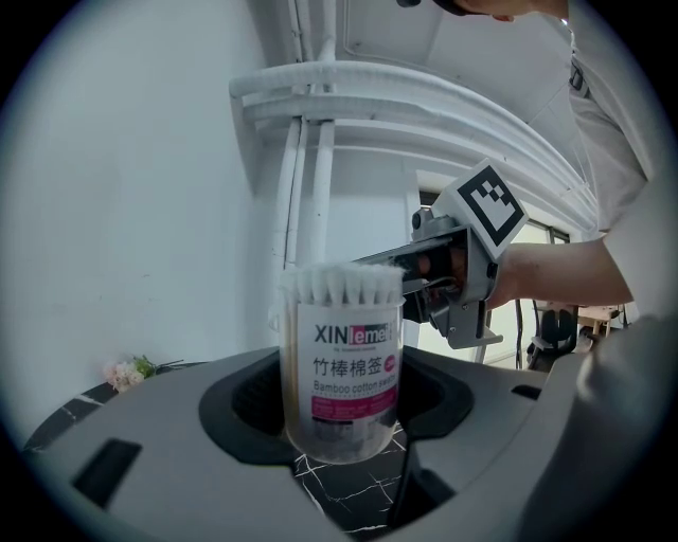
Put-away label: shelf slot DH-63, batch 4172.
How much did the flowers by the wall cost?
I can't tell what the flowers cost from the photo.
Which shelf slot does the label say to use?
The label says to use shelf slot DH-63.
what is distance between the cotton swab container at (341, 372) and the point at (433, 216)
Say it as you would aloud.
Seventeen centimetres.
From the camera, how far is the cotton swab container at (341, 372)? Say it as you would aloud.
Five centimetres.
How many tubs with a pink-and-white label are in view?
Just one.
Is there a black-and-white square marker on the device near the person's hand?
Yes, there is a black-and-white square marker on it.
